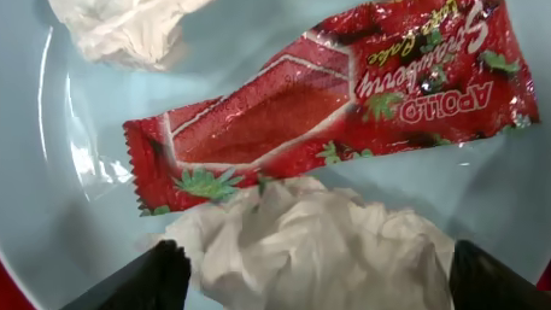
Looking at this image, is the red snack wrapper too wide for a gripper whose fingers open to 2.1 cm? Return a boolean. true
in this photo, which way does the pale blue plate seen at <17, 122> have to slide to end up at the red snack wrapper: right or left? right
